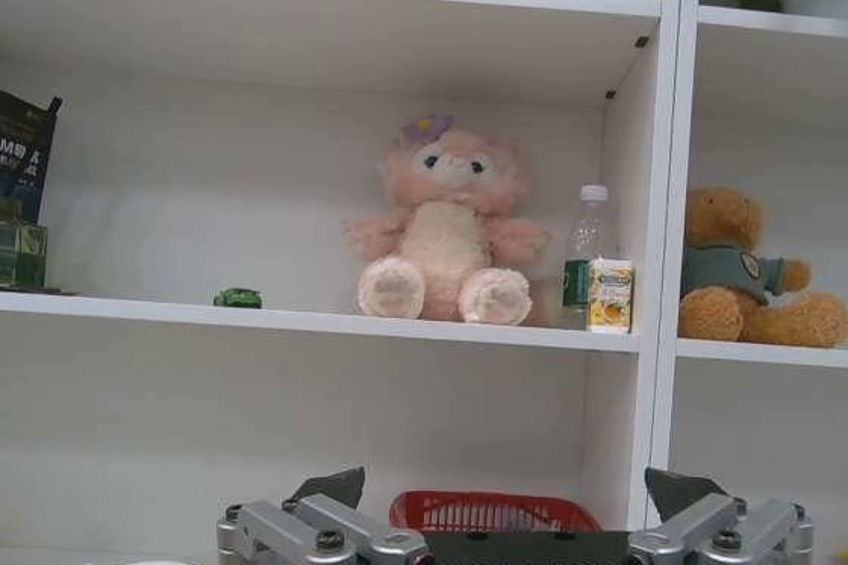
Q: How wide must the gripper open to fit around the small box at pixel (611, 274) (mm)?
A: The small box at pixel (611, 274): about 45 mm.
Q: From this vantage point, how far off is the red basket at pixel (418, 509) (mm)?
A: Roughly 811 mm.
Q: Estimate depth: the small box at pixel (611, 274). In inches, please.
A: 25.0 in or so.
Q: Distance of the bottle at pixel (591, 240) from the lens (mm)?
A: Somewhere near 705 mm.
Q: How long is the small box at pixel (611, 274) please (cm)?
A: I'd guess 7.8 cm.
